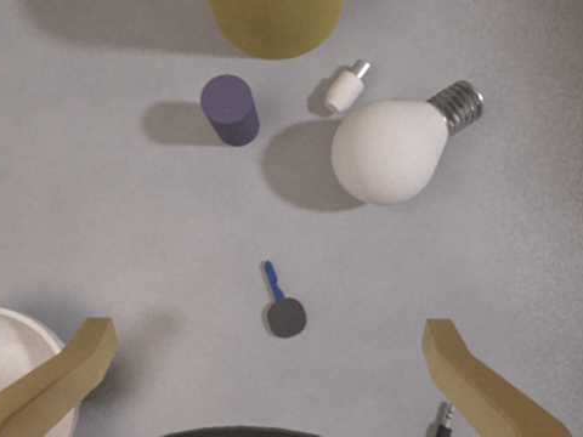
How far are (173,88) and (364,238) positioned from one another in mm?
157

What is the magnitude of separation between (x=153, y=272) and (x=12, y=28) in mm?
189

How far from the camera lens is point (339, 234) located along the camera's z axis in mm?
281

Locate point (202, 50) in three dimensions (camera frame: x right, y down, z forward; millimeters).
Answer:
(-59, -111, 299)

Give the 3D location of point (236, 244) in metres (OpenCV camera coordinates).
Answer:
(-0.034, 0.016, 0.282)

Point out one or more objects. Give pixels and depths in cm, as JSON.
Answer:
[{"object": "plug", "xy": [347, 86], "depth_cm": 27.6}, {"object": "key", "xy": [283, 310], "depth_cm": 27.3}, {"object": "cylinder", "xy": [231, 109], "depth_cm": 24.7}, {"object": "bulb", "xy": [400, 142], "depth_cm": 22.8}]

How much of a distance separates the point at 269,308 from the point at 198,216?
7.2cm

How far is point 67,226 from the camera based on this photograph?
0.29 meters

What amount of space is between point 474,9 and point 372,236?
167mm

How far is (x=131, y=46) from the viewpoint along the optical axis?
30.1 cm

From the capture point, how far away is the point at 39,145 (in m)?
0.29

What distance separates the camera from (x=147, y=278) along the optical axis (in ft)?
0.92

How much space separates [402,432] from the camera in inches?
10.46

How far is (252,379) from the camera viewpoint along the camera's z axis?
272mm

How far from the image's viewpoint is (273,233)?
283 mm
